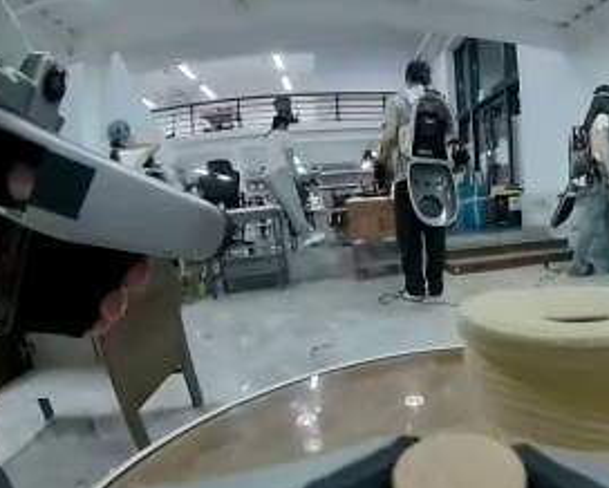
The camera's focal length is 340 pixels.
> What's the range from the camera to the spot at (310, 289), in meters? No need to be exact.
The spot at (310, 289) lies at roughly 3.36 meters from the camera.
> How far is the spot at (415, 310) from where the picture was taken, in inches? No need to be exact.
The depth of the spot at (415, 310) is 85 inches.
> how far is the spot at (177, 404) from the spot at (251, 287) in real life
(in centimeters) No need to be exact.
The spot at (251, 287) and the spot at (177, 404) are 246 centimeters apart.
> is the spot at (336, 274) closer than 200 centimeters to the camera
no
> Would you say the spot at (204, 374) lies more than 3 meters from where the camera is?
no
